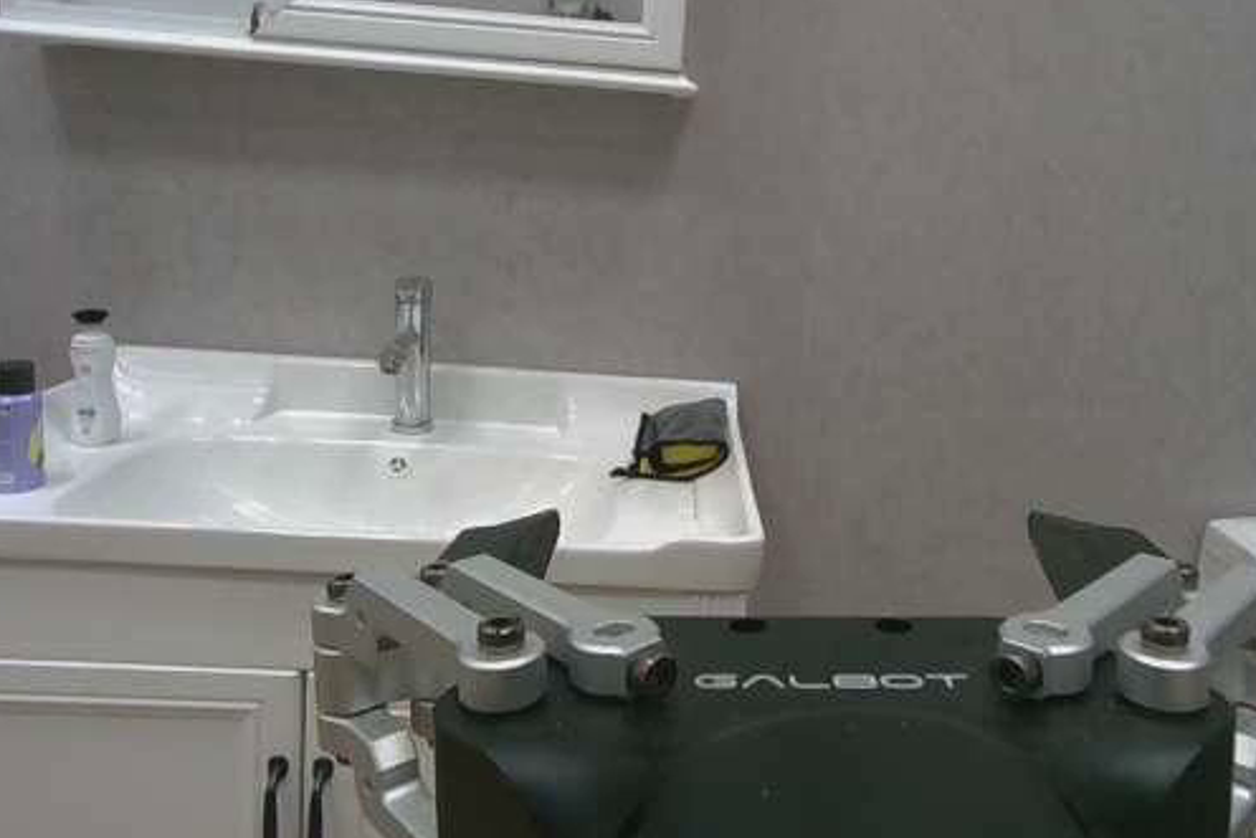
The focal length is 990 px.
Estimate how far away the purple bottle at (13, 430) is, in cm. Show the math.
Actual size ≈ 12.7 cm
Edge pixels: (11, 360), (16, 491)
Size in pixels = √((16 - 11)² + (491 - 360)²) = 131 px
Depth = focal length · actual size / size in pixels = 990 · 12.7 / 131 = 96.0 cm
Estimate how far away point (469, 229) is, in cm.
124.4
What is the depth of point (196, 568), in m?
0.818
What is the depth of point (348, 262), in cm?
124.0
